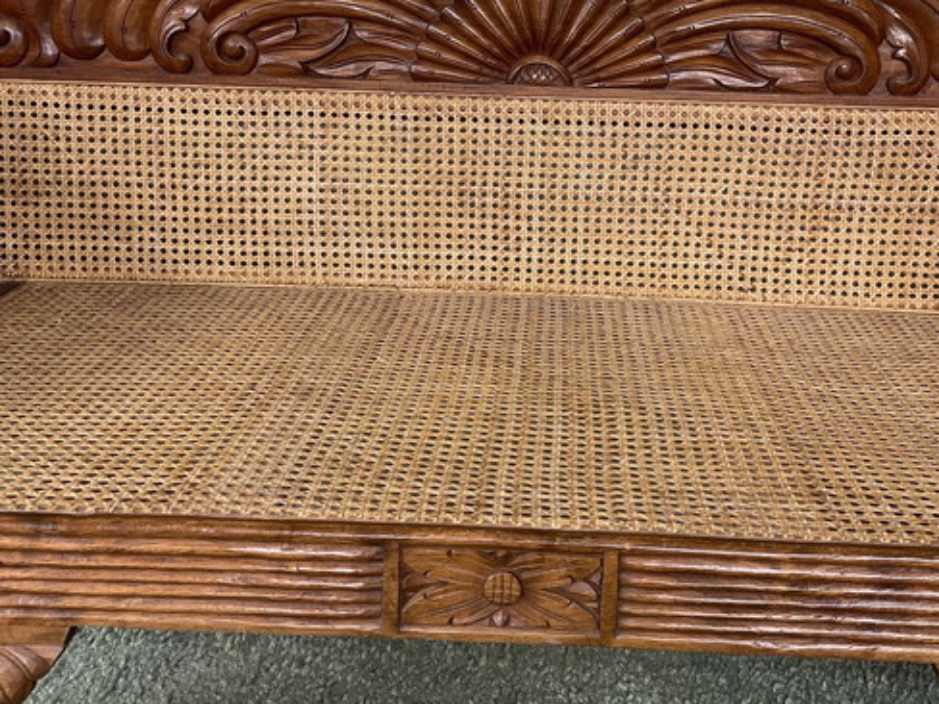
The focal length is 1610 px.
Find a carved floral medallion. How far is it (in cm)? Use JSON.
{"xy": [499, 589], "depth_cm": 137.9}
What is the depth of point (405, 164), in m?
1.855
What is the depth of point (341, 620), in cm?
138.8
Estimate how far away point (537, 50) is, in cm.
185.5
